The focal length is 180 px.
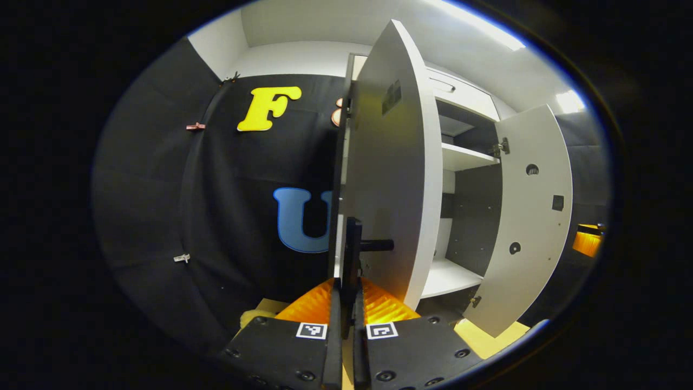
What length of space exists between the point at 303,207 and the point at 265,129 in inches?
17.68

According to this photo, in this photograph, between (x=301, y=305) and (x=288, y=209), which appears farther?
(x=288, y=209)

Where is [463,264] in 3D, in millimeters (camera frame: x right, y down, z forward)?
(470, 300, 528)

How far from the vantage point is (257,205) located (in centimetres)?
67.9

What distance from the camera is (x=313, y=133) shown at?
72.2 centimetres

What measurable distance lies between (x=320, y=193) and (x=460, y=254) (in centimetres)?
66.4

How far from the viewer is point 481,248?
44.8 cm

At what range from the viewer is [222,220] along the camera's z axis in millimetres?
646

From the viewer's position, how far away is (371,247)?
0.132 metres

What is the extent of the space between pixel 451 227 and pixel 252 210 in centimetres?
88.6

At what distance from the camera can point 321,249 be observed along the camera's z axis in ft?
2.386

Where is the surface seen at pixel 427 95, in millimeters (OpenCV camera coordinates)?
(65, -91, 103)

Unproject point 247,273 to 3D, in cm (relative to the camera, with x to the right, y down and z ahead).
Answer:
(-47.4, 41.8, 67.1)

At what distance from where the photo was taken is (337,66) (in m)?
0.768

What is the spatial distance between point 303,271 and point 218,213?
0.500 m

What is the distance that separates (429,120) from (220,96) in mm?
1086

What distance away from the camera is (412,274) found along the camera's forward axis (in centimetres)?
10.6

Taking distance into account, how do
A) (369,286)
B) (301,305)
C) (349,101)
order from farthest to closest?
1. (349,101)
2. (369,286)
3. (301,305)

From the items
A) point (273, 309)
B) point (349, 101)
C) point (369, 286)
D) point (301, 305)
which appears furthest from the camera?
point (273, 309)

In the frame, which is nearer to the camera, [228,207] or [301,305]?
[301,305]

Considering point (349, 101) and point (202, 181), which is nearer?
point (349, 101)

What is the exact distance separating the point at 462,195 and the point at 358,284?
2.260 ft

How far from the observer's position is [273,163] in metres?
0.689
